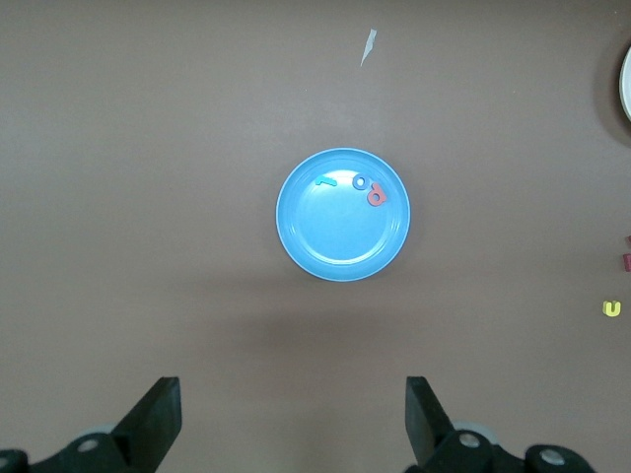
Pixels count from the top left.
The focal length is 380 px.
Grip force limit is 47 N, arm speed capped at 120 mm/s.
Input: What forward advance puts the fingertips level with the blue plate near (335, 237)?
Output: around 16.6 inches
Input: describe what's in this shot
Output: A blue plate with a few small colored letter-like pieces sits on a plain grayish-brown surface, with two dark gripper fingers at the bottom, a yellow U-shaped piece and reddish bits at the right, and part of a white round-edged object at the right edge.
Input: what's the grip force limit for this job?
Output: 47 N
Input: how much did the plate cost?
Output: I can't tell the plate's price from a photo.
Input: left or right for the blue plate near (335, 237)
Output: right
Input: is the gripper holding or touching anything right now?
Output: No, nothing
